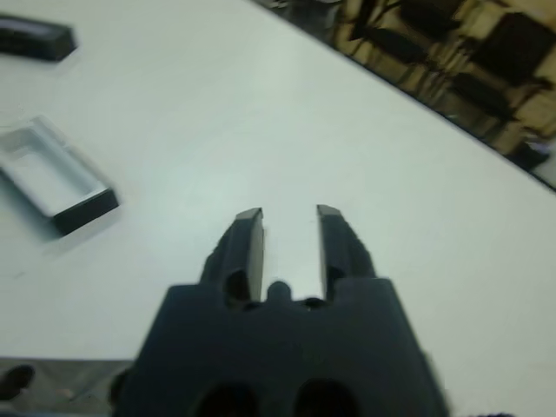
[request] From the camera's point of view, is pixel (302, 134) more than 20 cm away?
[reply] yep
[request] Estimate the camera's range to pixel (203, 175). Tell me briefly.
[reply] Close to 25.5 cm.
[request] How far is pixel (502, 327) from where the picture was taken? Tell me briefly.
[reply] 24.7 cm or so.
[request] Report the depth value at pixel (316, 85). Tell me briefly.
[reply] It's roughly 43.2 cm from the lens.
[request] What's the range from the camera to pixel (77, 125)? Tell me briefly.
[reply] The depth is 24.9 cm.
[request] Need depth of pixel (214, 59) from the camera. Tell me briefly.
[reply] Somewhere near 39.1 cm.
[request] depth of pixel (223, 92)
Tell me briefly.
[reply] The depth is 34.8 cm.
